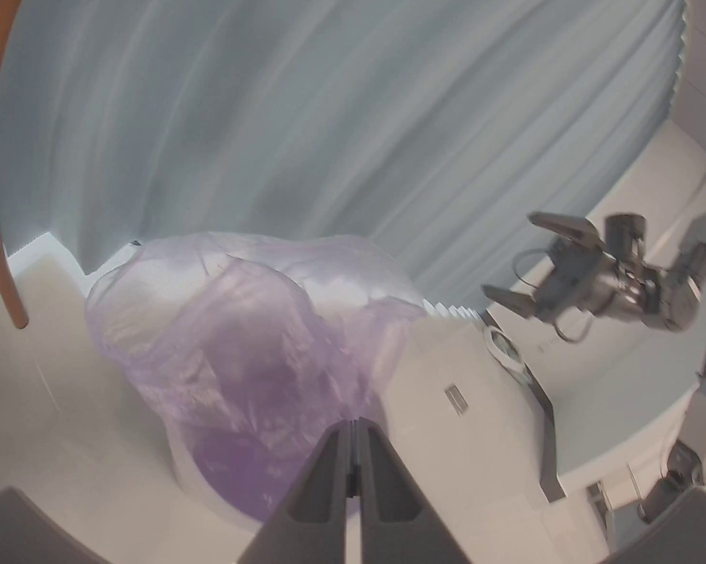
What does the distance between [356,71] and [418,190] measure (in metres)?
0.309

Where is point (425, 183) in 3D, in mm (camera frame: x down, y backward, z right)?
(-243, -576, 178)

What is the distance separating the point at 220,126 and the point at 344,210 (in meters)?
0.358

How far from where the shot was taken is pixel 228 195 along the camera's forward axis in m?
0.392

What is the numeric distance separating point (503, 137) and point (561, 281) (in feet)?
1.799

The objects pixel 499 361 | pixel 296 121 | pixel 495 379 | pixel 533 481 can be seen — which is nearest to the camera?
pixel 296 121

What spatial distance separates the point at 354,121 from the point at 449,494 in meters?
0.891

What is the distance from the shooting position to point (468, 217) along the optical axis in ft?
2.616

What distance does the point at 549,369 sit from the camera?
166.0 cm

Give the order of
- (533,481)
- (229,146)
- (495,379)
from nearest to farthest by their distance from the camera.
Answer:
(229,146)
(533,481)
(495,379)

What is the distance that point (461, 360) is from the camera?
3.764 ft

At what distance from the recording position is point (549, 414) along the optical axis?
1472mm

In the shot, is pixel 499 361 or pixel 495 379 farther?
pixel 499 361

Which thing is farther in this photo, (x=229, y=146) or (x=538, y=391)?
(x=538, y=391)

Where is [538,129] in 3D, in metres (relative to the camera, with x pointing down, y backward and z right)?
(-0.467, -0.574, 0.555)

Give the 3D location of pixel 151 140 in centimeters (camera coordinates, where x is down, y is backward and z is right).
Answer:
(-22.2, -28.3, -30.5)

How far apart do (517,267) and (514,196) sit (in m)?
0.948

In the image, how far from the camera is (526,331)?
1821 millimetres

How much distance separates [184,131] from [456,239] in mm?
864

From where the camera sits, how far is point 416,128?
0.504 metres

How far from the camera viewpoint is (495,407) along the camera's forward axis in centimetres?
103.8

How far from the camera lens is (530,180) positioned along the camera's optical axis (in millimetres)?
769
